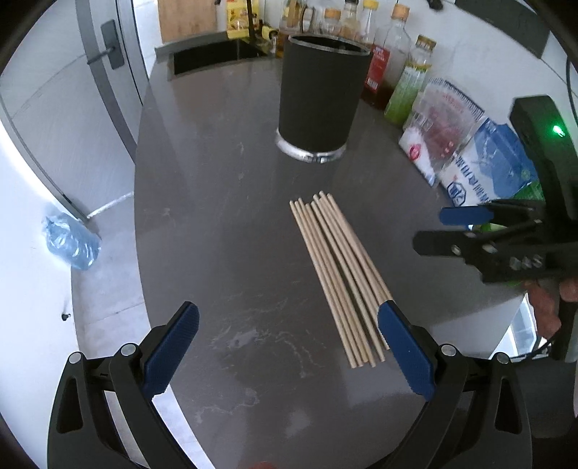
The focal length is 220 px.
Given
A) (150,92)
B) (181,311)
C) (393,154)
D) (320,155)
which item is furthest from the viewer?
(150,92)

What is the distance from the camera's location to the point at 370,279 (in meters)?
0.22

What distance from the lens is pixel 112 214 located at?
1.21m

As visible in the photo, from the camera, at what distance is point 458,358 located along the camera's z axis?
2.20 inches

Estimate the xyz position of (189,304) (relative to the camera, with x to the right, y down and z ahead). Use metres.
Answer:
(-0.050, 0.031, 0.099)

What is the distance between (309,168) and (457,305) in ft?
0.89

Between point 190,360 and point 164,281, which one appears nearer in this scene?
point 190,360

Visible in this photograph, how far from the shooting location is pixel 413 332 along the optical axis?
3.03 inches

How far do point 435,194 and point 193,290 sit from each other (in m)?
0.37

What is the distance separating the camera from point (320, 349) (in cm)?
19.4

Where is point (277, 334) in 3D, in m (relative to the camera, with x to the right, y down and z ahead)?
(-0.012, 0.088, 0.199)

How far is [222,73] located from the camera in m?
0.45

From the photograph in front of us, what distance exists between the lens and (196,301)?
0.674 ft

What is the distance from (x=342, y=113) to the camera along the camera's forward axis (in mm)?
239

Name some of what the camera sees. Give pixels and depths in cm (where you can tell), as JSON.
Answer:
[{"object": "grey door", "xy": [108, 47]}, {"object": "tall black holder", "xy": [323, 97], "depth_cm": 21.2}, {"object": "wooden cutting board", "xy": [188, 18]}, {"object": "dark grey stone-look counter", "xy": [224, 201], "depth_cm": 26.0}, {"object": "clear bag", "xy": [442, 122]}, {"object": "crumpled plastic bottle", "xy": [70, 239]}]

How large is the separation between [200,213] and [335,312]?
0.19 metres

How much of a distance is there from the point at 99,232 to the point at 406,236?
1727mm

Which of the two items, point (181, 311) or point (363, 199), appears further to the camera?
point (363, 199)
